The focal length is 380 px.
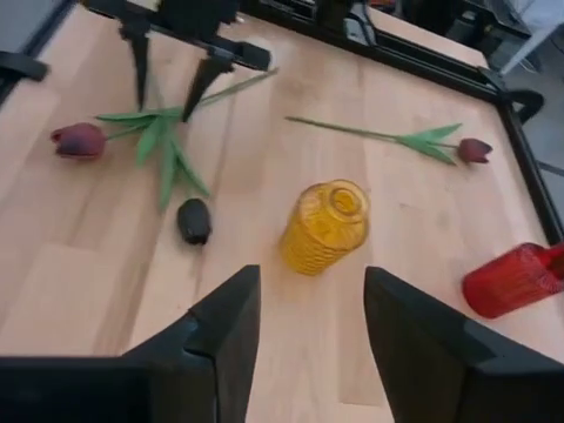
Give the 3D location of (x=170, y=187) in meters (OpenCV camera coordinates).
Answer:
(-0.116, -0.025, 0.397)

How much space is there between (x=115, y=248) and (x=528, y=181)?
24.72 inches

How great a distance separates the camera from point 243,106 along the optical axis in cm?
50.3

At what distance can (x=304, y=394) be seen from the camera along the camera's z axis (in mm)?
334

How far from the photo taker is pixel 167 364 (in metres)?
0.04

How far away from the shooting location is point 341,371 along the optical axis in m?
0.36

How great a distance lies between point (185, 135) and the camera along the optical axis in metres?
0.44

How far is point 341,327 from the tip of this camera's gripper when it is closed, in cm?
29.2

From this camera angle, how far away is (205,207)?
14.75 inches

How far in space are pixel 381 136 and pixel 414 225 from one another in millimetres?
150

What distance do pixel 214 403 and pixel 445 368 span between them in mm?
39

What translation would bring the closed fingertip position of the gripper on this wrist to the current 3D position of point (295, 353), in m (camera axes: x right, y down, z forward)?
(0.003, 0.112, 0.242)

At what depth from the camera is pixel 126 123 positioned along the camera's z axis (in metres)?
0.42

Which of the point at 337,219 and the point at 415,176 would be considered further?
the point at 415,176

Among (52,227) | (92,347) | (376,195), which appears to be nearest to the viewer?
(92,347)

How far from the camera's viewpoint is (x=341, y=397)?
1.127ft

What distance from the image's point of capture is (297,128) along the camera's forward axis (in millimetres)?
514

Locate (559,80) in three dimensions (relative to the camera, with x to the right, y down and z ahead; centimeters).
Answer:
(229.1, -108.1, 312.2)

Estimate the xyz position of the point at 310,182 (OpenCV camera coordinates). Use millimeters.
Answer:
(35, -35, 469)

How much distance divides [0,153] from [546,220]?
709mm

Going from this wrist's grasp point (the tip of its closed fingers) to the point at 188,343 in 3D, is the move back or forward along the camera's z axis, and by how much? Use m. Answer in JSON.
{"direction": "back", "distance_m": 0.048}

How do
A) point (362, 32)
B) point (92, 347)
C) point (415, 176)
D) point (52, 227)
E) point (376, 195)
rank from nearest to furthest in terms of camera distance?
point (92, 347) < point (52, 227) < point (376, 195) < point (415, 176) < point (362, 32)

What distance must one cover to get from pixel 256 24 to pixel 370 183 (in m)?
0.33

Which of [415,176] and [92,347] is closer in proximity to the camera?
[92,347]

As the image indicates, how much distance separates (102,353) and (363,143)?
412 mm

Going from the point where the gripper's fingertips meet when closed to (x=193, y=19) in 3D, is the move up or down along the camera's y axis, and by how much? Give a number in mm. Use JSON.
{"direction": "up", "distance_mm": 198}

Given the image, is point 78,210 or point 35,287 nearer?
point 35,287
